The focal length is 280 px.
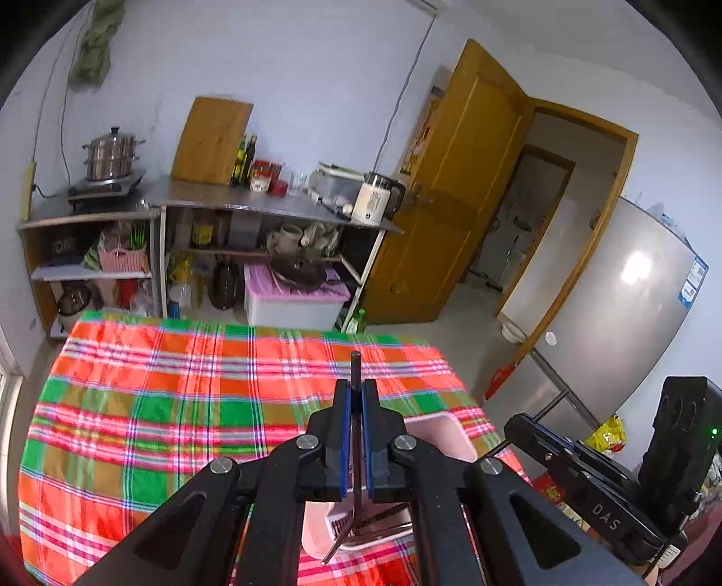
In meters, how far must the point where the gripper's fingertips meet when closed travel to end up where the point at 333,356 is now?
0.364

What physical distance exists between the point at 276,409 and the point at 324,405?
7.1cm

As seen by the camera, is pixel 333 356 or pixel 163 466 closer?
pixel 163 466

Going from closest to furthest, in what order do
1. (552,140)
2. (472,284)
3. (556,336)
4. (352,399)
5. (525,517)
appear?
(525,517) < (352,399) < (556,336) < (552,140) < (472,284)

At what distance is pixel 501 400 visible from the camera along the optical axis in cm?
114.7

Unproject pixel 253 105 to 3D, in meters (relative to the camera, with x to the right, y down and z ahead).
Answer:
(-0.507, -1.016, 0.988)

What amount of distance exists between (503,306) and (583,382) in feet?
7.331

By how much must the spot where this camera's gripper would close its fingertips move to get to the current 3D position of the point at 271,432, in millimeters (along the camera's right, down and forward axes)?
(-106, 111, 179)

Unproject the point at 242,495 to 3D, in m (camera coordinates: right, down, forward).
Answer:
(-0.033, 0.051, 0.061)

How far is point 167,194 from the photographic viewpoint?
0.834 meters

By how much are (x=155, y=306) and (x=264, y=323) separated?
559 mm

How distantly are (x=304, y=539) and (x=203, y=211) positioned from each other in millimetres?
1390

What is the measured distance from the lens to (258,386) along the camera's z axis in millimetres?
376

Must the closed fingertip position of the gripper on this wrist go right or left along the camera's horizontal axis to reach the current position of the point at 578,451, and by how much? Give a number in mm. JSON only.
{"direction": "right", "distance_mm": 160}

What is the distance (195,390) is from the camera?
1.064ft

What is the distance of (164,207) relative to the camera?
78.7 cm

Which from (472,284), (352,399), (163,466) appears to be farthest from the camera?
(472,284)

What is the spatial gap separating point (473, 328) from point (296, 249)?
1.797m

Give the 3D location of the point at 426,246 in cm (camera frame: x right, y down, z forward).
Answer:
(42.8, -42.9, 167.0)

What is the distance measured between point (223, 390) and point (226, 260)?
126.4cm

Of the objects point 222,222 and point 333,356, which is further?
point 222,222

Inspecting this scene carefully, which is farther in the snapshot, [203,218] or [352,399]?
[203,218]

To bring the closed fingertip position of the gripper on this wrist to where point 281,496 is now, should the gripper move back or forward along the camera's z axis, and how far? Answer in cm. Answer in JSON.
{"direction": "back", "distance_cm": 7.5}

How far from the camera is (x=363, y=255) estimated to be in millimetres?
1505

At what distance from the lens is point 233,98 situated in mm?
950

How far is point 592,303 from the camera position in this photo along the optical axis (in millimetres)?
781

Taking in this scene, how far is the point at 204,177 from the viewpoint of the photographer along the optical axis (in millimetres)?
1088
